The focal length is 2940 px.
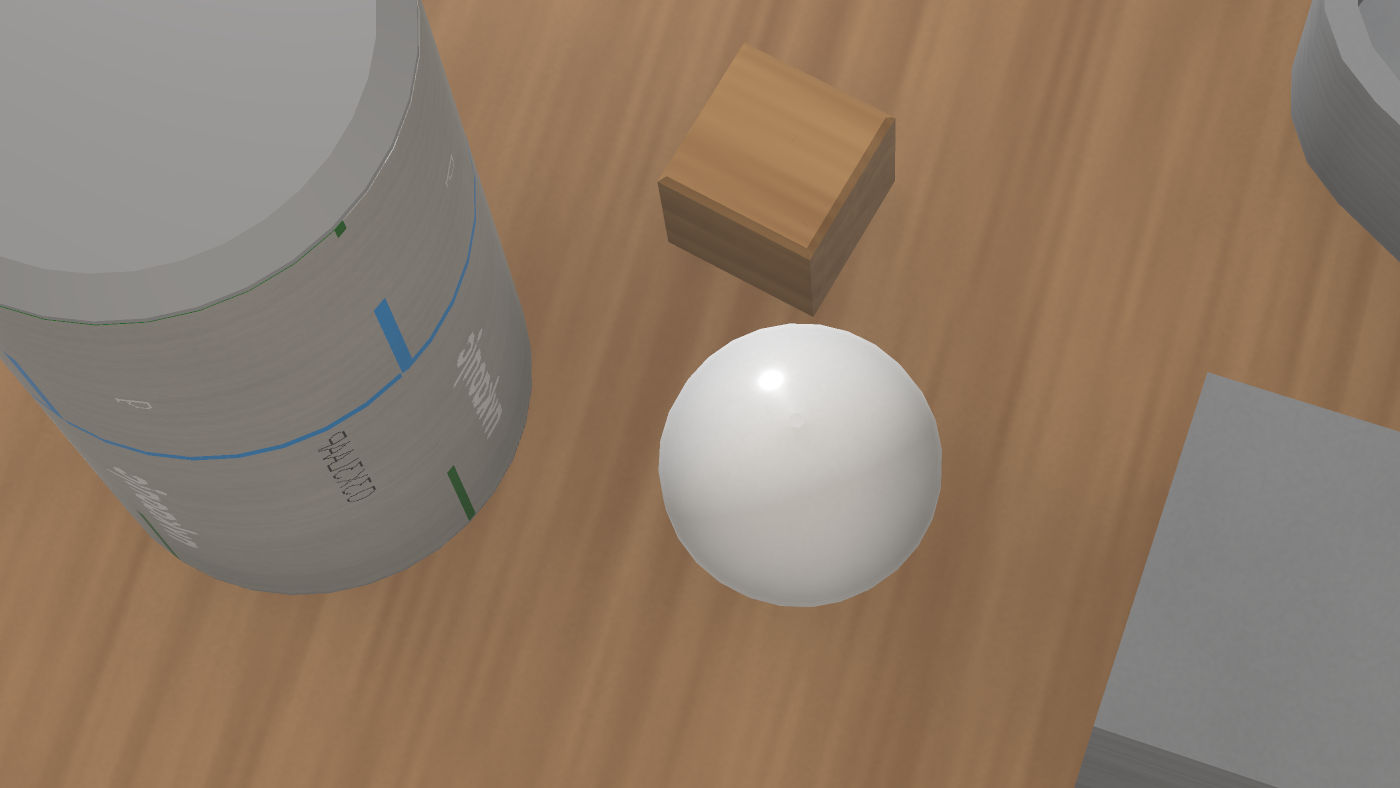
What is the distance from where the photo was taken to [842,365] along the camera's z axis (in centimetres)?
40.0

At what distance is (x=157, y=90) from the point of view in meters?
0.325

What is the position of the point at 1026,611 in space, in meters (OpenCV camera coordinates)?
(0.047, 0.031, 0.425)

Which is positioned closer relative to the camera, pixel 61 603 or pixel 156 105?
pixel 156 105

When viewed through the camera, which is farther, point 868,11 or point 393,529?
point 868,11

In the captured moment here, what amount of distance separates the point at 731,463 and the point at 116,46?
109 millimetres

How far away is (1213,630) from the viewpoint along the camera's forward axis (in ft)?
1.220

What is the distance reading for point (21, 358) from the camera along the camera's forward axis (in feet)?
1.131

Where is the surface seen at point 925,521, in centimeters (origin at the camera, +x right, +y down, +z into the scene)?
(3.1, 1.8, 40.7)

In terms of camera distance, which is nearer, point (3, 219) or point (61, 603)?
point (3, 219)

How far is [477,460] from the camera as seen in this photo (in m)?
0.415

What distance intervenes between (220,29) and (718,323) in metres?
0.132

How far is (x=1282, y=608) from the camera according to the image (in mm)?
372

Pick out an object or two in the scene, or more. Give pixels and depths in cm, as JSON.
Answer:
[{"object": "cube", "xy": [778, 178], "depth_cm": 42.2}]

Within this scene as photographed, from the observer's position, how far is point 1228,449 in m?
0.380

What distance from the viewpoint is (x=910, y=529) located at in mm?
403

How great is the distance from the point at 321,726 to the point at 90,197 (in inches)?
4.97

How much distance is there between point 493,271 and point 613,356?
0.052 m
